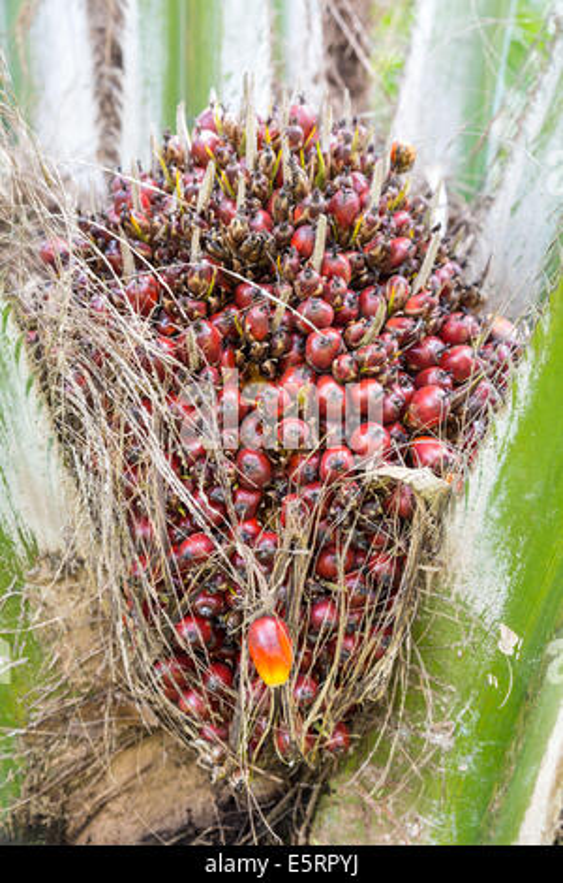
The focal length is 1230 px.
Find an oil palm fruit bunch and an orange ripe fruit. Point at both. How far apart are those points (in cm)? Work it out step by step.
Oil palm fruit bunch: at (265, 418), depth ≈ 73.6 cm
Orange ripe fruit: at (271, 649), depth ≈ 70.0 cm
Difference in the image plane ≈ 13.2 cm
Depth difference = 73.6 − 70.0 = 3.6 cm
Straight-line distance = √(difference in the image plane² + depth difference²) = √(13.2² + 3.6²) = 13.7 cm
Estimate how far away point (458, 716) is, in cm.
71.9
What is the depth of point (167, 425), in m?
0.747
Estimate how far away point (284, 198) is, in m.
0.771
